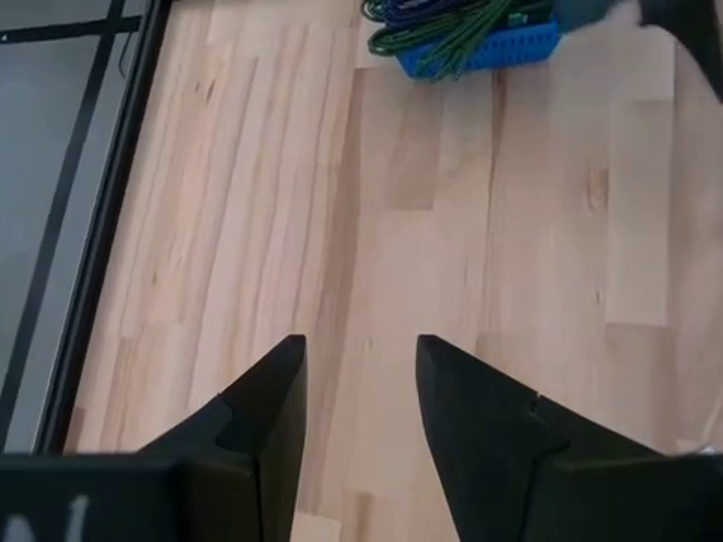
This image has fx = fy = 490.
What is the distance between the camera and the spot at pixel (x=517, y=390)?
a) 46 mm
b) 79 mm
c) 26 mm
b) 79 mm
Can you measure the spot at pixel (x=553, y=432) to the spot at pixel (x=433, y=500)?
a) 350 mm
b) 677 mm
a) 350 mm
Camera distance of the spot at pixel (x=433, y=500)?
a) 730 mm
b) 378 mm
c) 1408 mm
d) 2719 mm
b) 378 mm
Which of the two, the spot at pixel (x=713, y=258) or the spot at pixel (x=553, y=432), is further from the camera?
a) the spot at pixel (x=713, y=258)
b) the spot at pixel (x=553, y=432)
a) the spot at pixel (x=713, y=258)
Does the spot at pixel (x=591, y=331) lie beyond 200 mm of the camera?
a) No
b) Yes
b) Yes
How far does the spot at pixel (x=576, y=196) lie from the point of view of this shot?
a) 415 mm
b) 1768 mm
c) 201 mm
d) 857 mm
a) 415 mm
